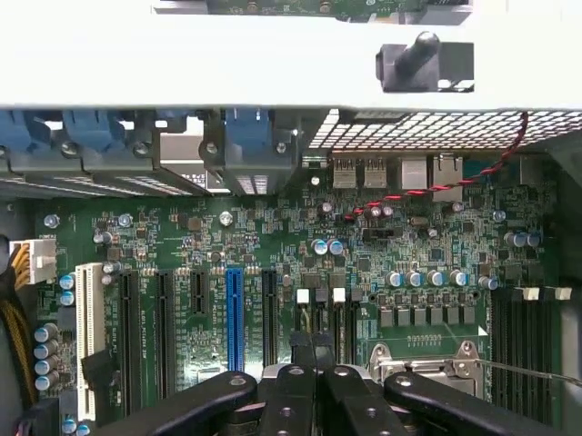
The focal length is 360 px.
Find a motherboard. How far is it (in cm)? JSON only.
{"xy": [195, 288], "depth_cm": 20.4}
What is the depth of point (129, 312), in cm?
19.8
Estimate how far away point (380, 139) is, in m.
0.162
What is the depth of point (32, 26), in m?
0.062
